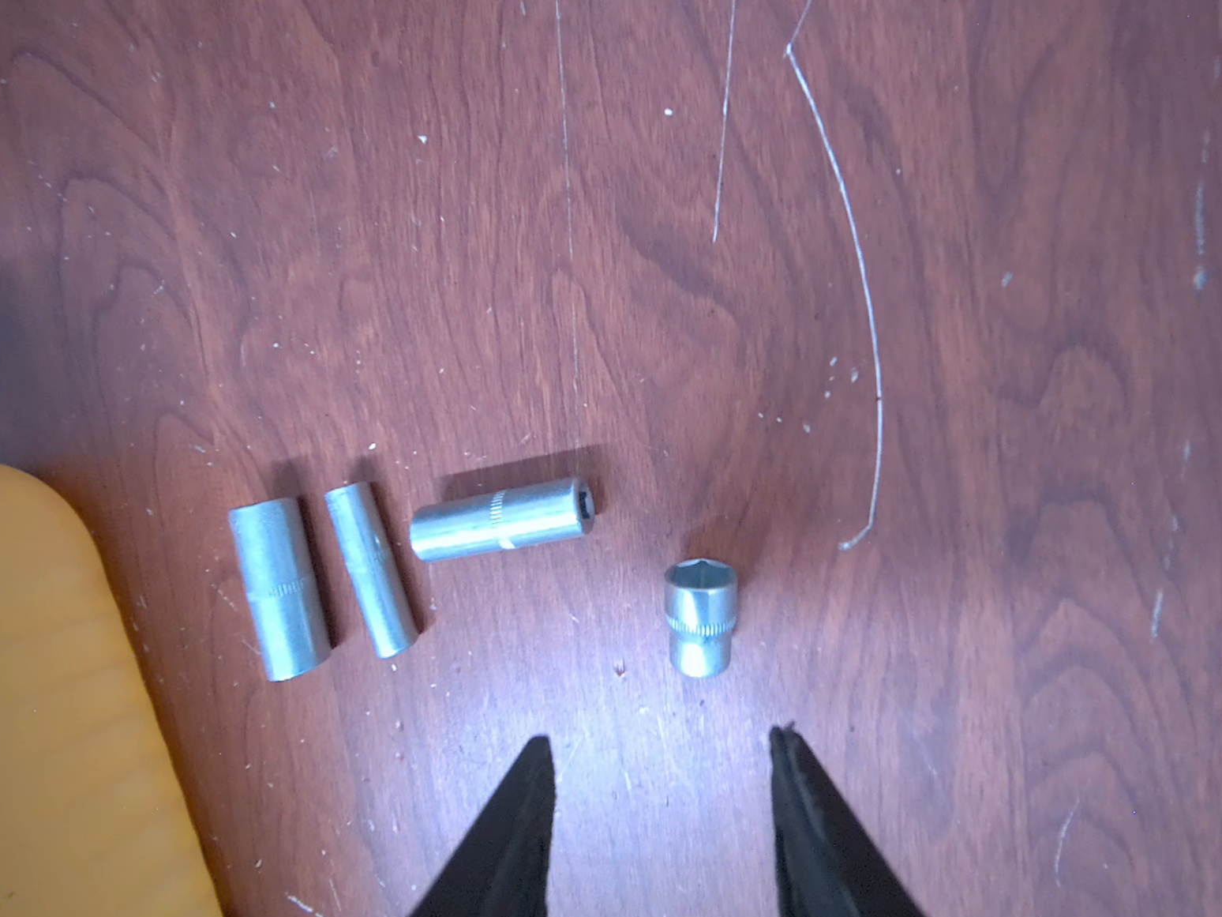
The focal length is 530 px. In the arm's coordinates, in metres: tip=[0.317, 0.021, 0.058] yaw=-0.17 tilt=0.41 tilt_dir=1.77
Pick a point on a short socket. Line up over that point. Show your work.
Short socket: pixel (699, 629)
Spot straight below the gripper: (700, 679)
Error right in the image ≈ 0.000 m
Error up in the image ≈ 0.013 m
Image right, in the arm's axes = (cos(yaw), sin(yaw)) = (cos(-0.17), sin(-0.17)) = (0.986, -0.169)
Image up, in the arm's axes = (-sin(yaw), cos(yaw)) = (0.169, 0.986)
Move = error right × image right + error up × image up = 0.000 × (0.986, -0.169) + 0.013 × (0.169, 0.986) = (0.002, 0.013) m
Goal = tip + move = (0.317, 0.021) + (0.002, 0.013) = (0.319, 0.034) m
Distance to move = √(0.002² + 0.013²) = 0.013 m
Lined up before moving (within 0.02 m)? 0.013 < 0.02, so yes
